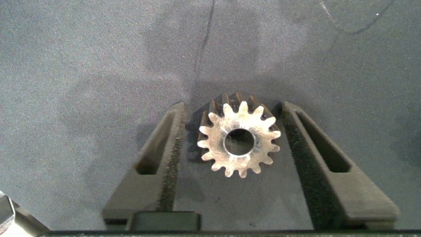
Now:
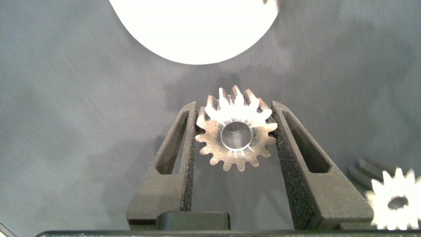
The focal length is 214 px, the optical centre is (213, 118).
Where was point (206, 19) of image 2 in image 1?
out of view
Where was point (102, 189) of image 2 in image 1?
[81, 109]
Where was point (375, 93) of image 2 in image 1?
out of view
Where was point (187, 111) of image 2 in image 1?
on the gripper
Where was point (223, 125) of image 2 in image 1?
moved
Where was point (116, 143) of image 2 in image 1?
[102, 38]
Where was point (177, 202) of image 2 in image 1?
on the gripper
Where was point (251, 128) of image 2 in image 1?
moved
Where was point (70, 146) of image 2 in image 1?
[26, 35]
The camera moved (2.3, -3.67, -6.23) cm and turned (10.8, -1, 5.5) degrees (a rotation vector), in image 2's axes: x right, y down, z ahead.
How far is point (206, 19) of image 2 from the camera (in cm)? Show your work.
In image 1: out of view, so can't triangulate
Depth by eye ≈ 16.1 cm
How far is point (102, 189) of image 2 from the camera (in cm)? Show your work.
In image 1: (81, 109)
Lens distortion: small
Without the rotation = (81, 109) rotated by (-10.8, 1, -5.5) degrees = (86, 162)
Parallax in y = 162 - 189 = -27 px
Pixels from centre = 162 - 118 = 44 px
Depth = (focal length × move down - pixels from centre × move ahead) / parallax = (214 × (-3.67) - 44 × (-6.23)) / (-27) = (-785.38 - (-274.12)) / (-27) = -511.26 / (-27) = 18.9 cm
